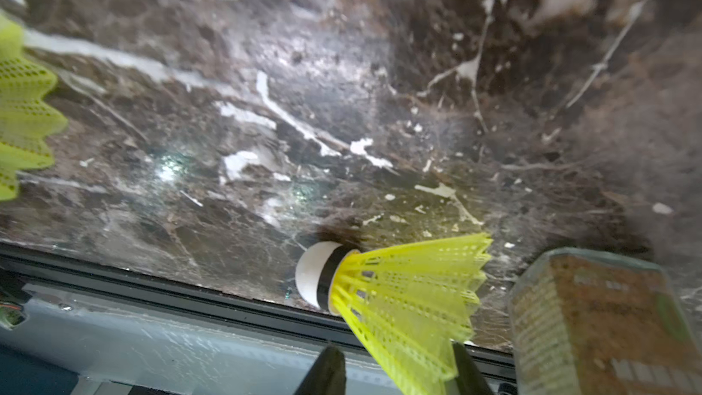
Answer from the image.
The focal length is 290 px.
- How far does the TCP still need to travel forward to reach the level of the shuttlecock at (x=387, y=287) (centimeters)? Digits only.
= 2.4
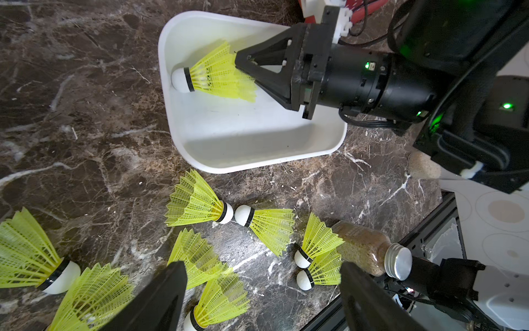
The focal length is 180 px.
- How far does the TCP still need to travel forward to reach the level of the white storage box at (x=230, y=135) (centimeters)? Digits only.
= 19.7
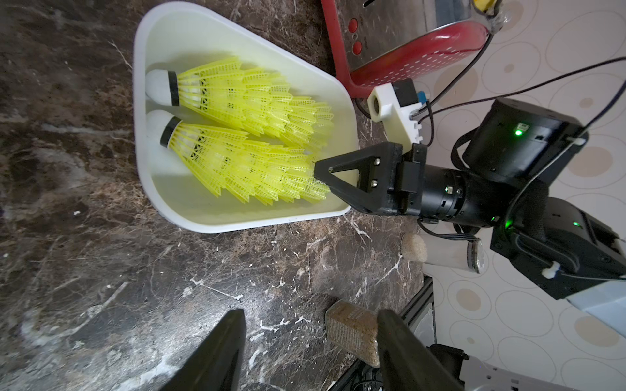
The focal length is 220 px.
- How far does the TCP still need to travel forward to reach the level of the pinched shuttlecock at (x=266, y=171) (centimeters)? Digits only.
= 14.6
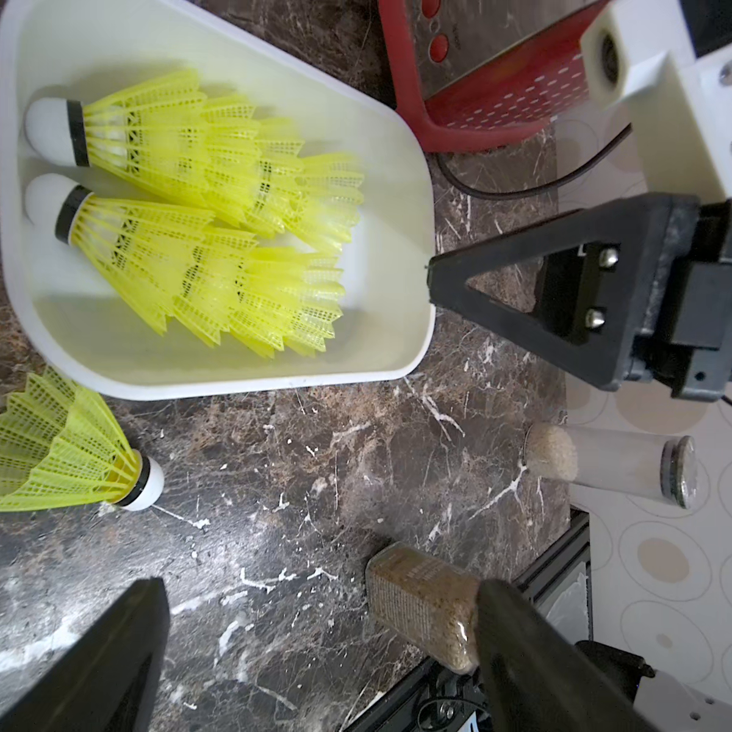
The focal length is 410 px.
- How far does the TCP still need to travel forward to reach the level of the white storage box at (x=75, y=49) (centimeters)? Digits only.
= 15.7
